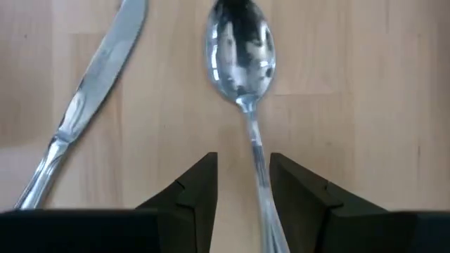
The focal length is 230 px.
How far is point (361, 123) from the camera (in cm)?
13.8
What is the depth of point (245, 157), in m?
0.141
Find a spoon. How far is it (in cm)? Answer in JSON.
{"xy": [240, 41], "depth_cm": 13.2}
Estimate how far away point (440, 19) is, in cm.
13.4
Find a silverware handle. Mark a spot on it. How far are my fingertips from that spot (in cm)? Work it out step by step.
Where the fingertips would meet: at (245, 165), depth ~ 10.9 cm
Silverware handle: at (35, 193), depth ~ 14.7 cm
Ahead = object depth - fingertip depth = 14.7 - 10.9 = 3.8 cm
Right of the fingertips ~ -13.3 cm
Down from the fingertips ~ 2.5 cm
Total distance = sqrt(ahead**2 + right**2 + down**2) = sqrt(3.8**2 + (-13.3)**2 + 2.5**2) = 14.1 cm
